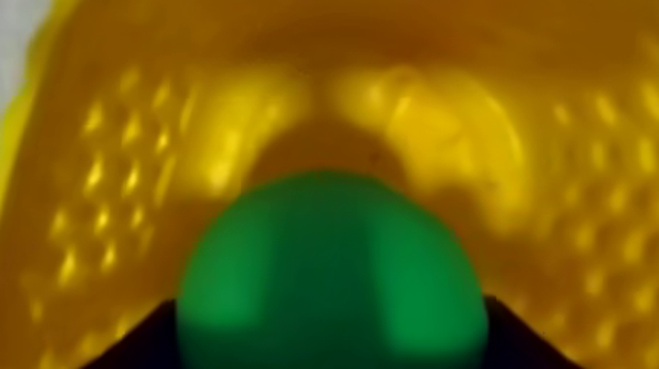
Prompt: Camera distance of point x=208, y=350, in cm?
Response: 10.1 centimeters

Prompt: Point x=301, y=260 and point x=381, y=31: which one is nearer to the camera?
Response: point x=301, y=260

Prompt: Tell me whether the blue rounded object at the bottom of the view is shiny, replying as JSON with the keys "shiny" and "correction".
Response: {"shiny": true, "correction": "The rounded object at the bottom is green, not blue."}

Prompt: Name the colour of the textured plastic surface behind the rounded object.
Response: Yellow, with amber-brown shadows

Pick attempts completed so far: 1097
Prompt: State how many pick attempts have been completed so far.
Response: 1097 pick attempts

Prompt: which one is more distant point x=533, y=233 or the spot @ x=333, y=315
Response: point x=533, y=233

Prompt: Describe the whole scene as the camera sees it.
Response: A smooth, rounded object fills the bottom centre of this blurry close-up, with dark shapes on either side of it. Behind it is a glossy plastic surface with rows of small bumps or holes and bright reflections. A pale patch shows in the top left corner.

